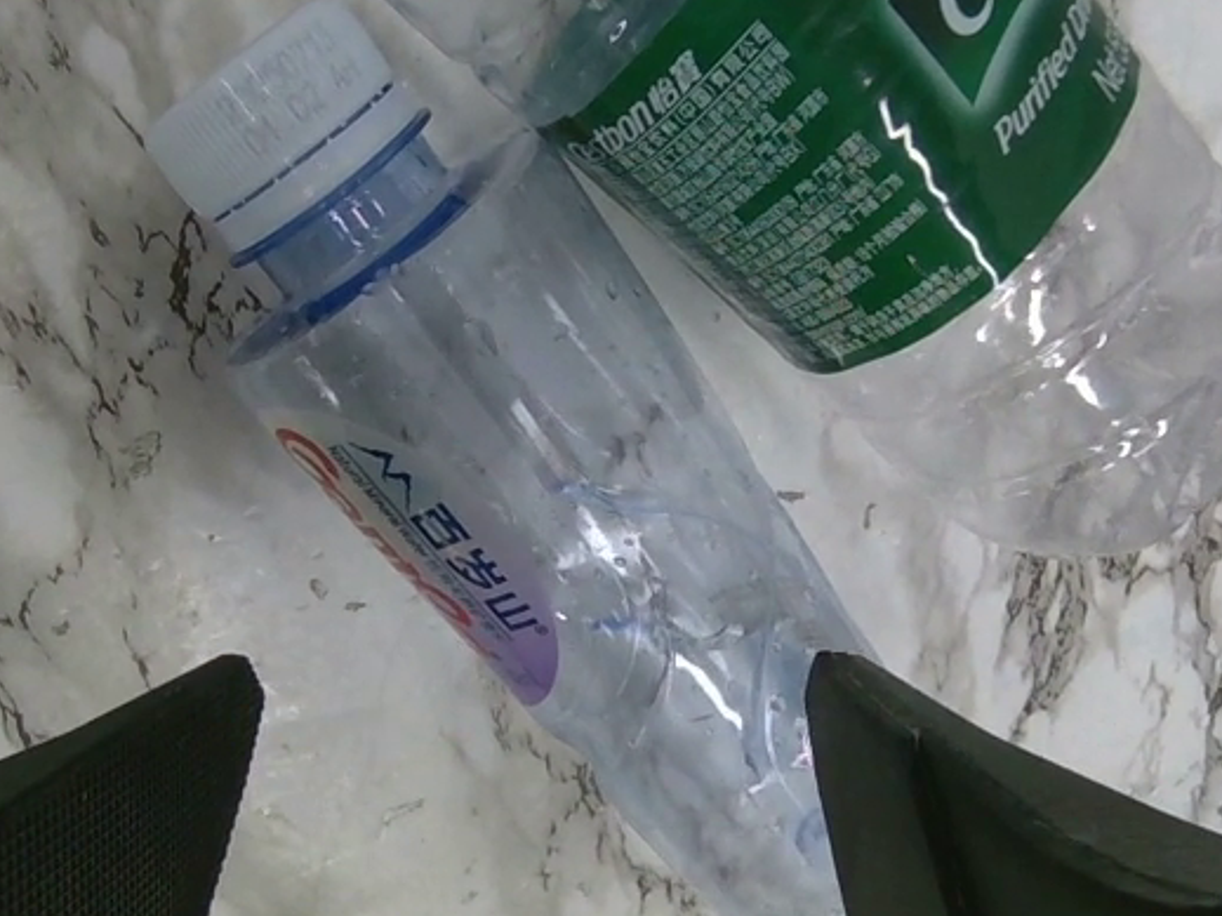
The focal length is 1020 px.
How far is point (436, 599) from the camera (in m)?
0.150
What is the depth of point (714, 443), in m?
0.154
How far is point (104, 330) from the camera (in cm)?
16.3
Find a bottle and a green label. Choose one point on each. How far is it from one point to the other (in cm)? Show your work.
Bottle: at (469, 380), depth ≈ 12.8 cm
Green label: at (858, 123), depth ≈ 12.0 cm
Offset in the image plane ≈ 5.5 cm
Depth offset = 12.8 - 12.0 = 0.8 cm
Straight-line distance = sqrt(offset in the image plane^2 + depth offset^2) = sqrt(5.5^2 + 0.8^2) = 5.6 cm
